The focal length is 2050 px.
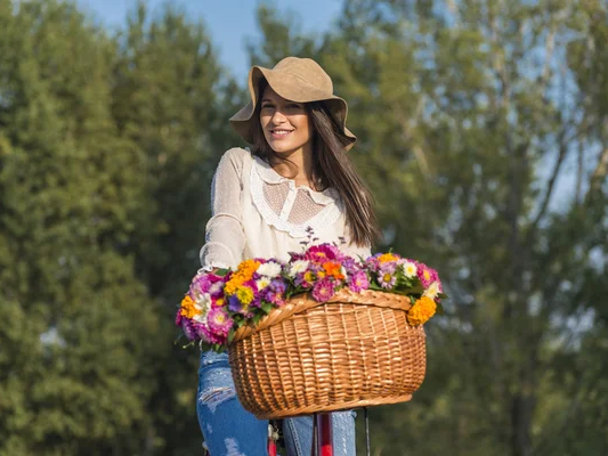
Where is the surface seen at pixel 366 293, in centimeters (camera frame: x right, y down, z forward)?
(17, 18, 562)

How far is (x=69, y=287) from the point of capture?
39782 mm

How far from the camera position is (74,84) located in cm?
4097

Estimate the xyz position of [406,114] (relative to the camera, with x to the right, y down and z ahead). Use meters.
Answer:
(1.95, -2.15, 38.83)

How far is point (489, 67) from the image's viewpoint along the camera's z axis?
3840 centimetres

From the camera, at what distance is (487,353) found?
3693cm

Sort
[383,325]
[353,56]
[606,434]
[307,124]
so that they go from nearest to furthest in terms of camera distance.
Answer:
[383,325] < [307,124] < [606,434] < [353,56]

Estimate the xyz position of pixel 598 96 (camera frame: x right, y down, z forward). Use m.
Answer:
(5.26, -2.36, 36.66)

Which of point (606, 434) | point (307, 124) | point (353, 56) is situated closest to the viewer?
point (307, 124)

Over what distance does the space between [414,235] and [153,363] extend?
6.44 meters

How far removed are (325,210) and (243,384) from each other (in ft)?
5.26

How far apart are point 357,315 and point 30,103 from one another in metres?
33.4

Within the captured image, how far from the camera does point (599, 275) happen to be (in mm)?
34817

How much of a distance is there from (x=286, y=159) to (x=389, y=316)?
1704mm

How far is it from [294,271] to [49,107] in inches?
1298

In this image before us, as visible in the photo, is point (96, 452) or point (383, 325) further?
point (96, 452)

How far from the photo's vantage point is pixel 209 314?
18.6 ft

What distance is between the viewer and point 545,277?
3691 cm

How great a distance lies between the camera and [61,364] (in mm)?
37532

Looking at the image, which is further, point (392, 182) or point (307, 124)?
point (392, 182)

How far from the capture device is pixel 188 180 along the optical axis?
44421 mm

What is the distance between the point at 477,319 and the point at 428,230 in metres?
2.07

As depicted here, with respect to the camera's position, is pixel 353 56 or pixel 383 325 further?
pixel 353 56
